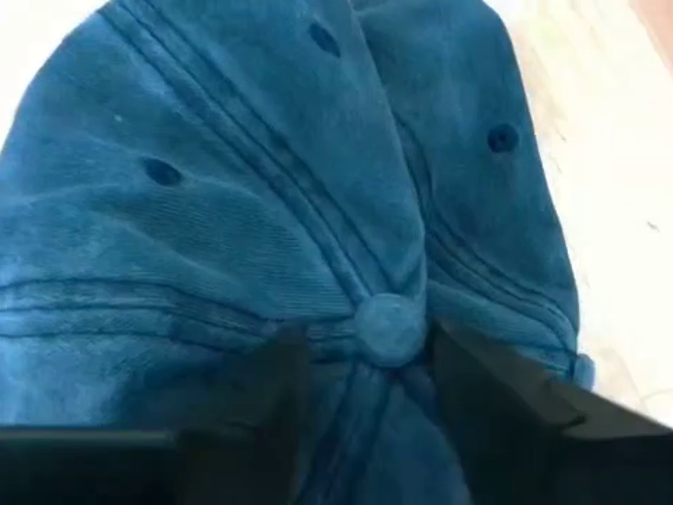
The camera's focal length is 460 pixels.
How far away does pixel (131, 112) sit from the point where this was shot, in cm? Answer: 11 centimetres
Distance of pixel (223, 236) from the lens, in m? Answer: 0.10 metres
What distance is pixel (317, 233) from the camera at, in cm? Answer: 11 centimetres
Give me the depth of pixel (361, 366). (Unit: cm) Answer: 10 centimetres
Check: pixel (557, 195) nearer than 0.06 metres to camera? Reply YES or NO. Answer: NO
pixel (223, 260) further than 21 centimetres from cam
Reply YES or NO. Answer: NO
